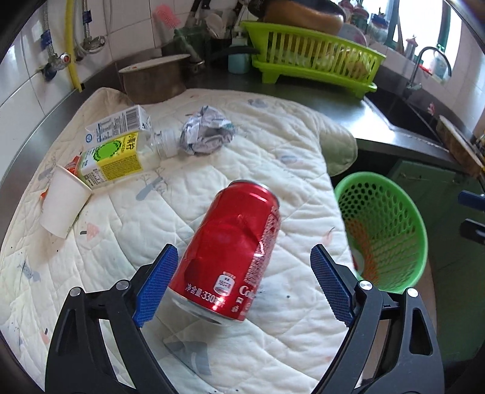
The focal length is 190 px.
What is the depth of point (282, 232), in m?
0.194
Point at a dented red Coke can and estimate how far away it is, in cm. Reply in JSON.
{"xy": [214, 283], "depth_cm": 10.7}
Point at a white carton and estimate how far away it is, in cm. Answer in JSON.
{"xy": [132, 119], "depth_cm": 22.0}
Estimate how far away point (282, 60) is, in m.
0.382
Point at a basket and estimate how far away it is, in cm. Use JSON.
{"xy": [290, 51], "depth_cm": 35.3}
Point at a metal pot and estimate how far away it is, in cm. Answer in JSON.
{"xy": [152, 81], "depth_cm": 31.1}
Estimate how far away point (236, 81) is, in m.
0.442
